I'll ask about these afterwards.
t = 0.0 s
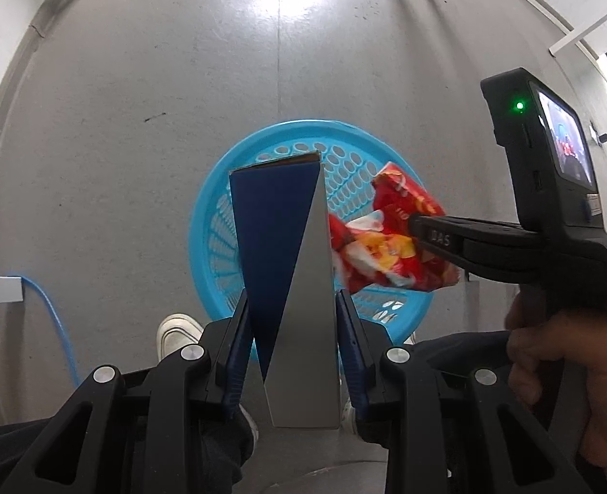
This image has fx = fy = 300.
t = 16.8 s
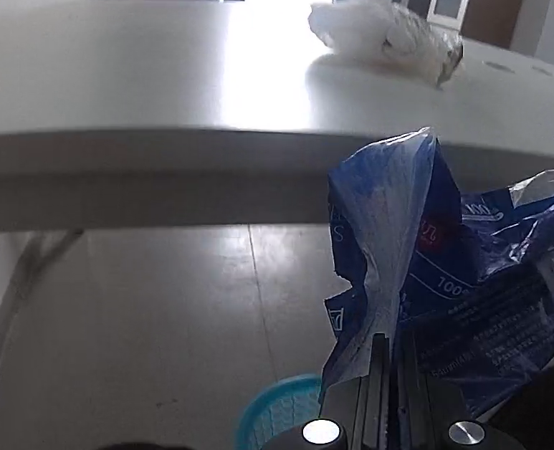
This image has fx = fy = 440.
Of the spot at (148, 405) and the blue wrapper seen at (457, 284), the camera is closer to the blue wrapper seen at (457, 284).
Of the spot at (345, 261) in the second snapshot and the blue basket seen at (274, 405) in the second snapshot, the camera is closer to the spot at (345, 261) in the second snapshot.
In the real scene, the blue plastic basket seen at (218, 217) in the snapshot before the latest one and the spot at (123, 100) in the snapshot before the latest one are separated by 0.439 metres, point to point.
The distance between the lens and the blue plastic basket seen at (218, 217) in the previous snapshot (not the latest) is 0.302 metres.
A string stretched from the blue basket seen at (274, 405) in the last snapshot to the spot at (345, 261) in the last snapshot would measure 0.610 metres.
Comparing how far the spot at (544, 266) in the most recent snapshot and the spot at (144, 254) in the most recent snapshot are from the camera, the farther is the spot at (144, 254) in the most recent snapshot.
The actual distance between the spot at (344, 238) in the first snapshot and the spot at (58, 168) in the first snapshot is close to 0.605 metres.
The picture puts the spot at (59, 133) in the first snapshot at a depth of 0.445 metres.
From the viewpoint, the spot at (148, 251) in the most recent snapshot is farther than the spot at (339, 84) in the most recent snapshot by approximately 1.034 metres.
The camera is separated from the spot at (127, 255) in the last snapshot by 1.352 metres.
